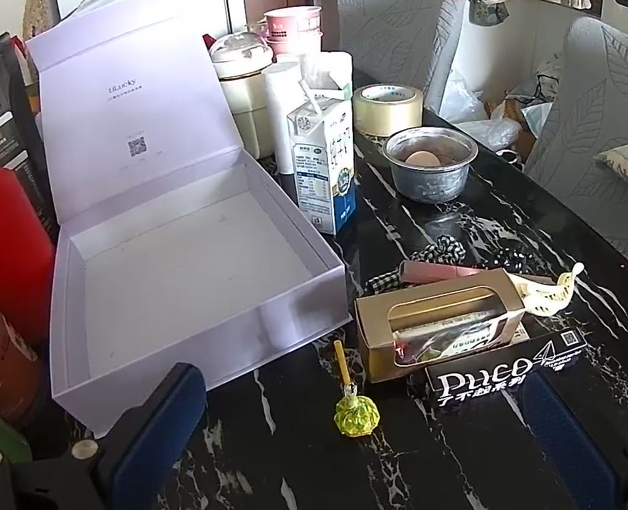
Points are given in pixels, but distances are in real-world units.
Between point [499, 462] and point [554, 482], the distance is 41 mm.
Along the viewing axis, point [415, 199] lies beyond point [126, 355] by 98 mm.
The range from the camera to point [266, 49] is 424 mm.
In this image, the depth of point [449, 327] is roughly 210 mm.
